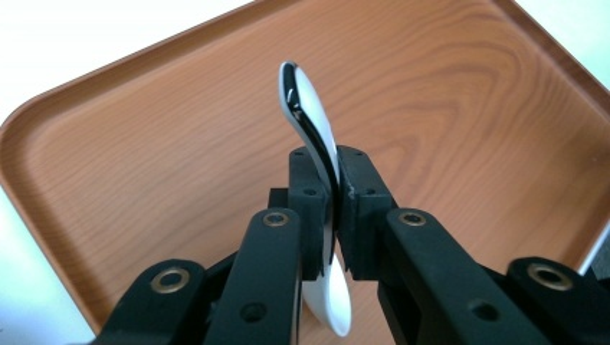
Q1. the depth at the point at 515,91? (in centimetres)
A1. 25.2cm, roughly.

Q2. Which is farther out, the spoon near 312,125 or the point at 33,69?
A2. The point at 33,69 lies farther out.

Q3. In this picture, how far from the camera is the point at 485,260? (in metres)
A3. Approximately 0.193m.

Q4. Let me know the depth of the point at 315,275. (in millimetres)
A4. The camera is 85mm from the point at 315,275.

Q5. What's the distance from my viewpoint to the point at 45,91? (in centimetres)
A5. Roughly 17.0cm.

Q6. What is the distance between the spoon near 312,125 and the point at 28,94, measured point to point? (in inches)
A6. Roughly 7.0in.

